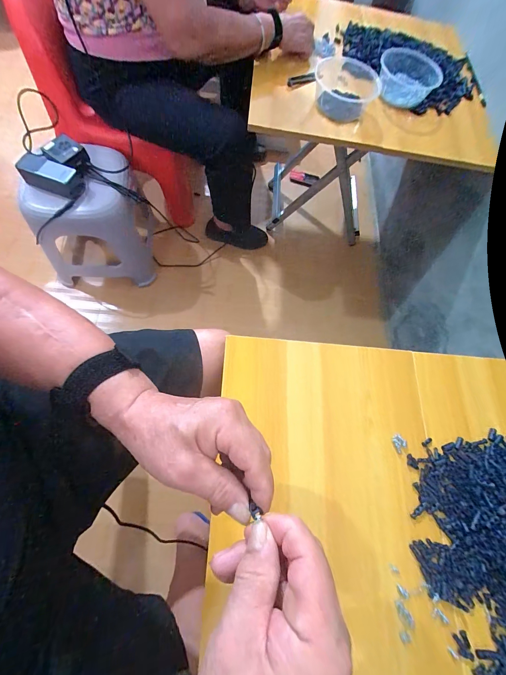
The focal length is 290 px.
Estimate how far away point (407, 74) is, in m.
0.640
